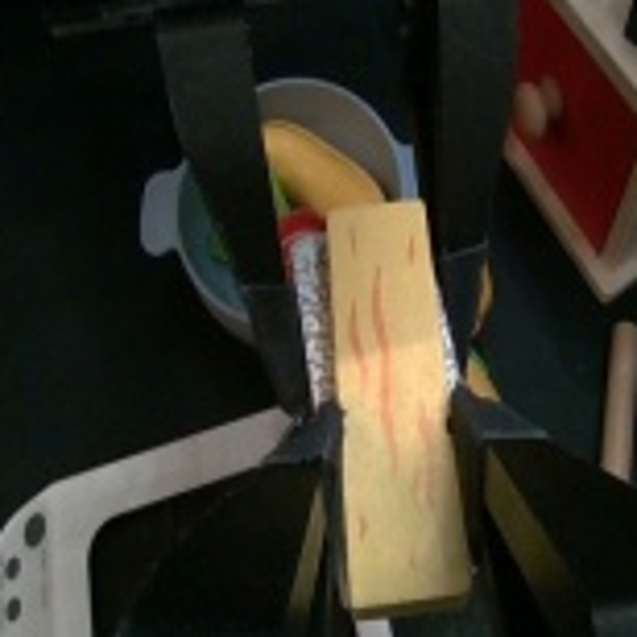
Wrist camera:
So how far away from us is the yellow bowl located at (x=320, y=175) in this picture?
34.4 cm
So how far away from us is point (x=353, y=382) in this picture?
14.1 cm
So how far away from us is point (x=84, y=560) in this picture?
29.3 cm
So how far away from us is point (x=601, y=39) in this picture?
26.6 cm
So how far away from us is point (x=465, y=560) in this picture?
12.1 cm
